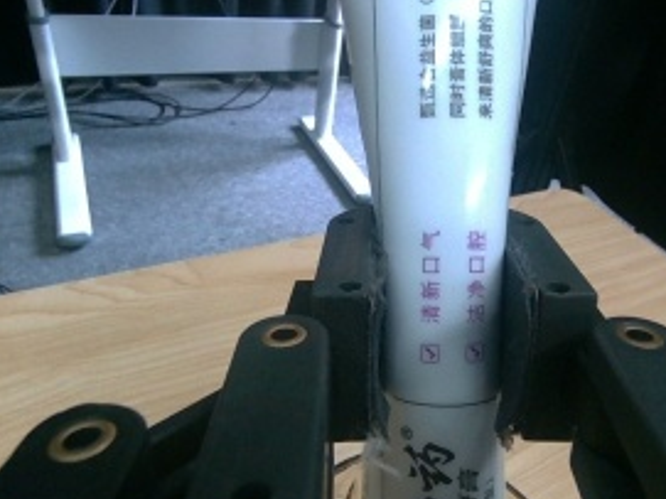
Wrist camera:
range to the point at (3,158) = 1541 millimetres.
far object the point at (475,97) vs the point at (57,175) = The point at (57,175).
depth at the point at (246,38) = 1496 millimetres.
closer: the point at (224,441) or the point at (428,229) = The point at (224,441).
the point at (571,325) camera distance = 75 millimetres.
